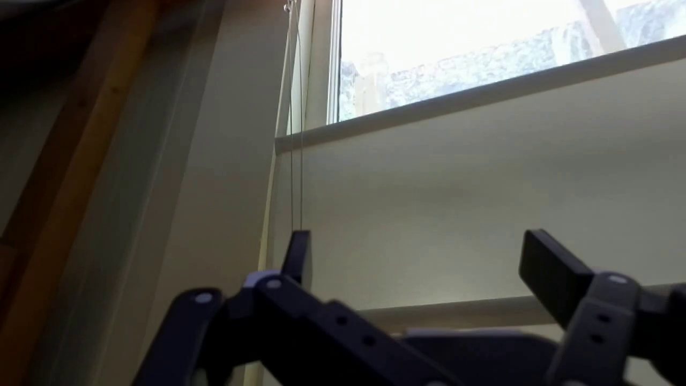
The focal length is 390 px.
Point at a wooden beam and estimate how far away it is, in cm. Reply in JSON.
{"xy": [41, 229], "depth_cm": 46.0}
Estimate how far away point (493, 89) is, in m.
0.42
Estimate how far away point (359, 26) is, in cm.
72.8
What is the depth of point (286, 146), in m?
0.50
